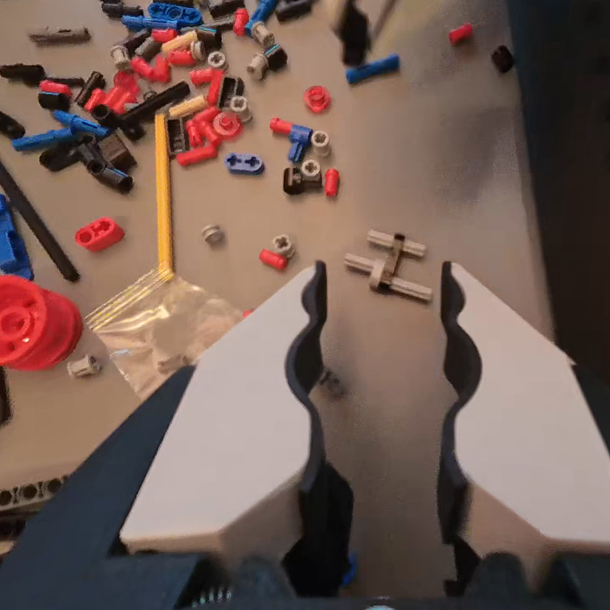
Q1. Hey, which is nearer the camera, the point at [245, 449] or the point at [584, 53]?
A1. The point at [245, 449].

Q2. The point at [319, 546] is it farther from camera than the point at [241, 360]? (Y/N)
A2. Y.

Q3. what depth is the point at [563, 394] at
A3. 3.1 inches.

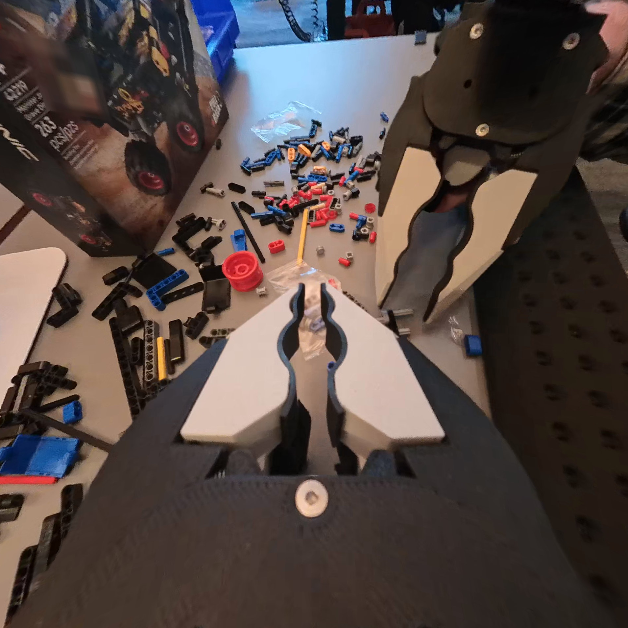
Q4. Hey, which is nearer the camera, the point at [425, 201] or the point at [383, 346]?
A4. The point at [383, 346].

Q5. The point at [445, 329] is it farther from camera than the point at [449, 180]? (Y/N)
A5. Y.

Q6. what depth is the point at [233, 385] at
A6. 3.0 inches.

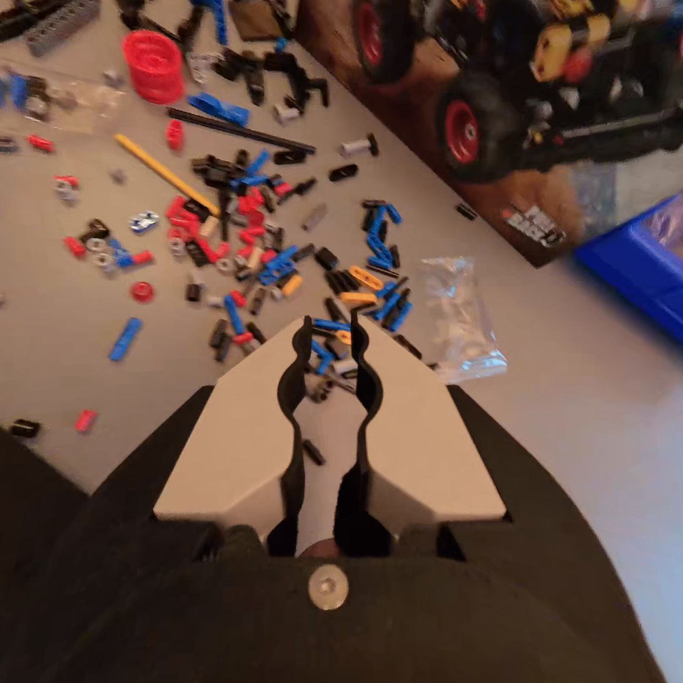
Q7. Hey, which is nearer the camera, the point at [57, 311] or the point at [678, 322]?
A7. The point at [57, 311].

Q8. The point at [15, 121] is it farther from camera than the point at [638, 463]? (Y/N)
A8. N.

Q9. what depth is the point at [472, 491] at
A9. 2.6 inches.

